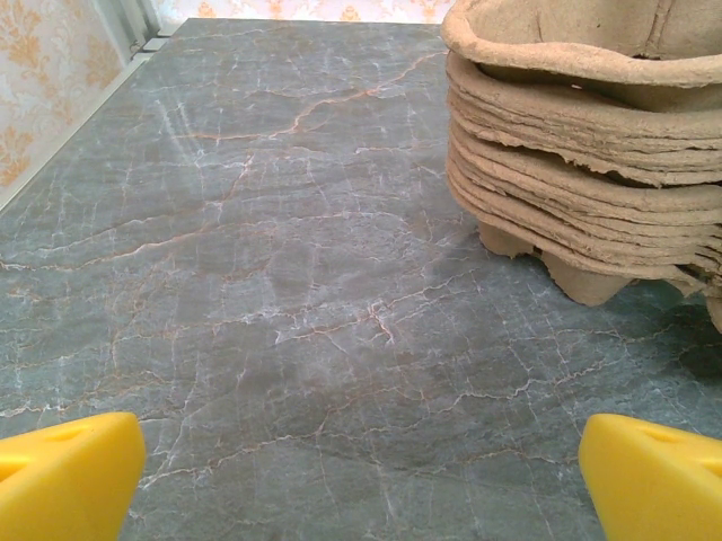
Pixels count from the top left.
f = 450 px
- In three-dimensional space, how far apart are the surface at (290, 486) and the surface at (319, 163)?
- Roughly 0.178 metres.
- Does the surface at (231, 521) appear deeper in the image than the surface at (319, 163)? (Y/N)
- N.
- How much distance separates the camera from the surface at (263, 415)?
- Roughly 0.171 metres.
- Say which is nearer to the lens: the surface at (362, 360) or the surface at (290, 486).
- The surface at (290, 486).
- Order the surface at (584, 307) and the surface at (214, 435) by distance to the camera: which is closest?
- The surface at (214, 435).
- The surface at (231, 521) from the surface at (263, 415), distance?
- Roughly 0.037 metres.
